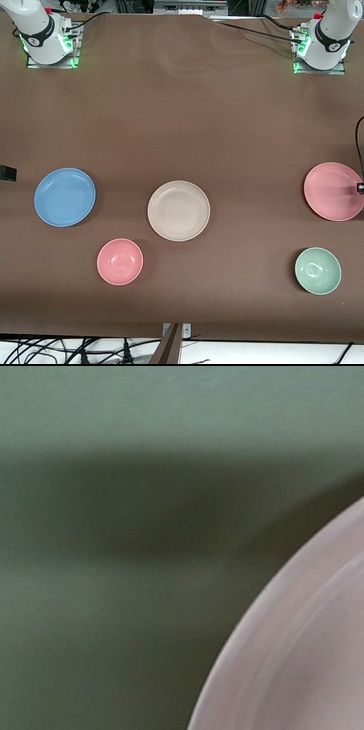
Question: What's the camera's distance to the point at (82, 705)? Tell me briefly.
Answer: Depth: 0.171 m.

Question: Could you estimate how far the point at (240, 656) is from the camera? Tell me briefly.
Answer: Maybe 0.148 m.

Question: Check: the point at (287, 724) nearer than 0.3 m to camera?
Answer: yes

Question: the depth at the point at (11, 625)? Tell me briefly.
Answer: Looks like 0.167 m.

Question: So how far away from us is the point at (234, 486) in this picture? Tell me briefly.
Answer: That's 0.156 m.

